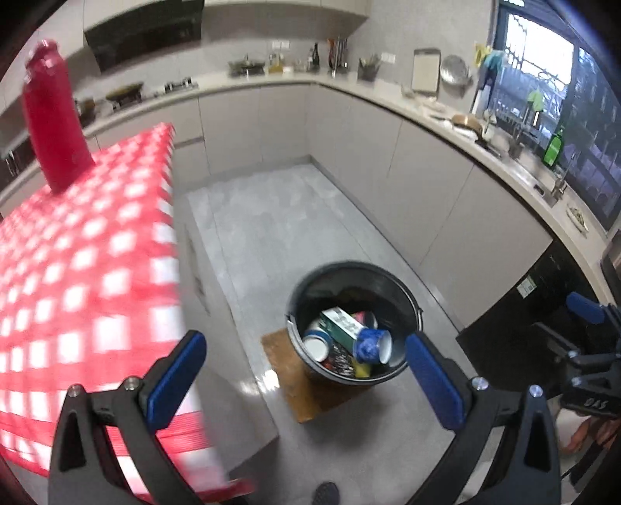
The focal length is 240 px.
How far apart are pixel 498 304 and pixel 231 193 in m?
1.832

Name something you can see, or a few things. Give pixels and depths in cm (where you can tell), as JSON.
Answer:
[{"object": "crumpled blue cup", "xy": [368, 343], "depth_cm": 43.2}, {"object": "green-and-white carton", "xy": [342, 324], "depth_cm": 48.9}, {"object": "red-and-white checked cloth", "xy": [77, 272]}, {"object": "brown board", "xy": [279, 349], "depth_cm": 58.6}, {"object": "black bucket", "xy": [403, 289], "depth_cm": 43.0}, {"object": "red bottle", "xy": [54, 116]}]

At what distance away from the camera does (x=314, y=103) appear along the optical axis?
5.023ft

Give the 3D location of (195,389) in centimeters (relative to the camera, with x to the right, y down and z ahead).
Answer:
(-7.5, 8.7, 13.6)

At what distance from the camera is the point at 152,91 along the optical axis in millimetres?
1276

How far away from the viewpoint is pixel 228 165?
170.2 cm

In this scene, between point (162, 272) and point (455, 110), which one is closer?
point (162, 272)

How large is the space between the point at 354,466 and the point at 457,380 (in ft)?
3.314

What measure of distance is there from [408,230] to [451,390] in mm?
1305

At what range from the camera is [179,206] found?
40.5 cm

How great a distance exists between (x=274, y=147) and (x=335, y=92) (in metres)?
0.692

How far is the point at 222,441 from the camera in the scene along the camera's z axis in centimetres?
13.6

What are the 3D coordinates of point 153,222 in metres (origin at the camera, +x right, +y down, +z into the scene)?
(-0.172, -0.048, 0.229)

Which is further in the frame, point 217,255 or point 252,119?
point 252,119

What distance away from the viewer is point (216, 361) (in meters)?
0.302

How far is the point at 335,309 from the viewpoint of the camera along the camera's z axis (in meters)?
0.535

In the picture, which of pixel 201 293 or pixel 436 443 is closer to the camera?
pixel 201 293

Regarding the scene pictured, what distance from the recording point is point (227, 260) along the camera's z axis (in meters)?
1.301
